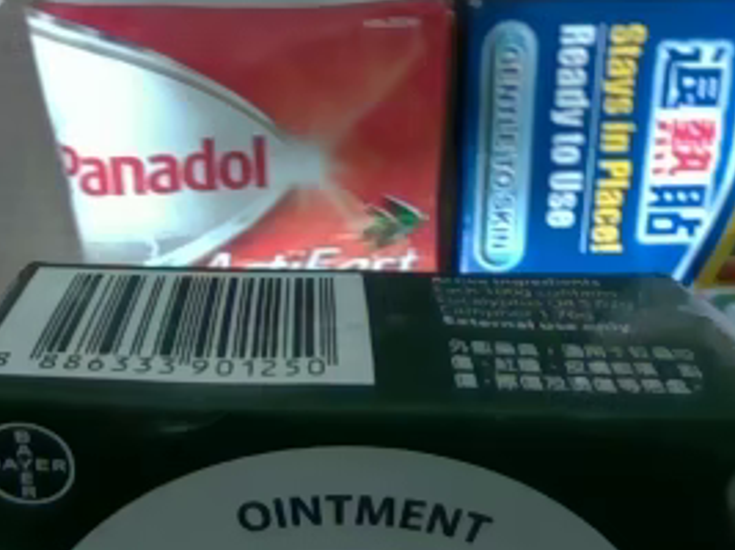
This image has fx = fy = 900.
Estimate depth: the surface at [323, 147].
150 millimetres, roughly.
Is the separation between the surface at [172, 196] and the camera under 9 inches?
Yes.
